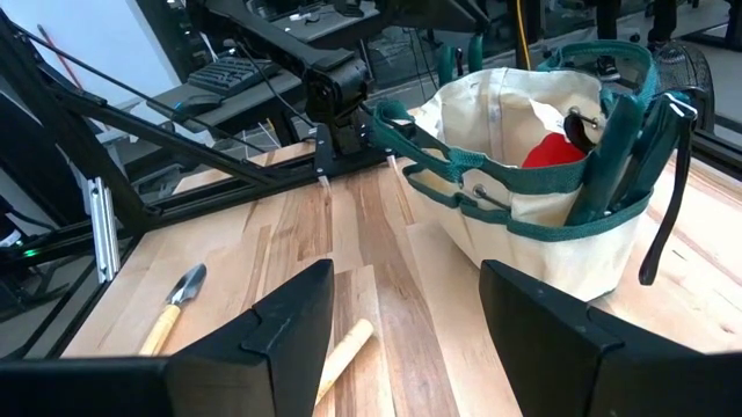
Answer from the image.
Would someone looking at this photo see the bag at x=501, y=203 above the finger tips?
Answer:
Yes.
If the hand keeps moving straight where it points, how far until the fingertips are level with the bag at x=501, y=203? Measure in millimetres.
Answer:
140 millimetres in the pointing direction.
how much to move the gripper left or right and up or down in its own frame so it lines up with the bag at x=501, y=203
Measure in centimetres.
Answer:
Aligning the claw with the bag at x=501, y=203 in the gripper's own frame takes 7.1 centimetres to the right and 2.9 centimetres down.
